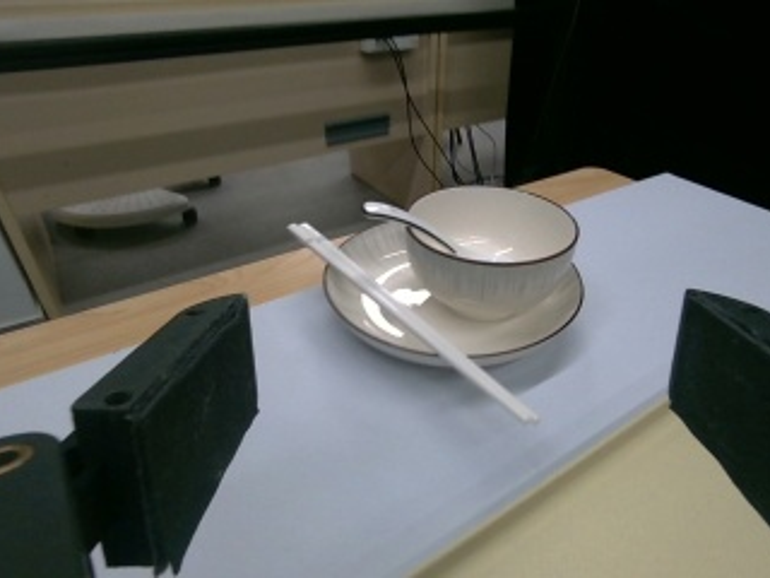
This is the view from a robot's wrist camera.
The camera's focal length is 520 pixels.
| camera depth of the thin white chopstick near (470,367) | 27.7 centimeters |
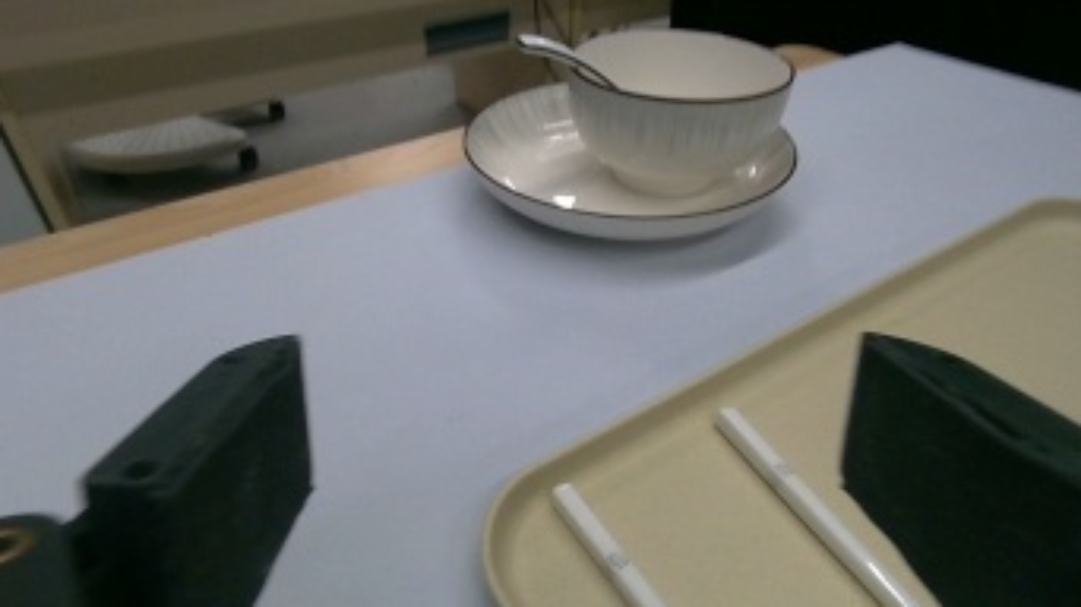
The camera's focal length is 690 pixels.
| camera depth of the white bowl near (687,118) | 31.3 centimeters |
